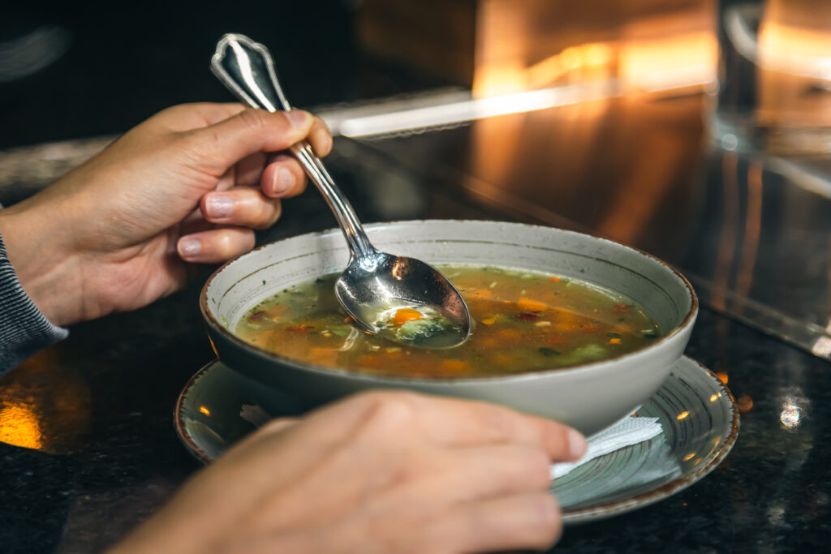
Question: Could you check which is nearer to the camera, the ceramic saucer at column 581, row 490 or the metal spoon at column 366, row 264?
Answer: ceramic saucer

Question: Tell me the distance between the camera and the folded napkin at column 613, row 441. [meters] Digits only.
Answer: 0.461

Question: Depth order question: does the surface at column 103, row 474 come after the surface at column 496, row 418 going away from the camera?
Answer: Yep

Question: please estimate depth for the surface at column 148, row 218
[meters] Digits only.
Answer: 0.634

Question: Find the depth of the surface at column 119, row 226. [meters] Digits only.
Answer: 0.633

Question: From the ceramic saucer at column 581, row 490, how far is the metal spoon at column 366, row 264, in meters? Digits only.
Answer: 0.158

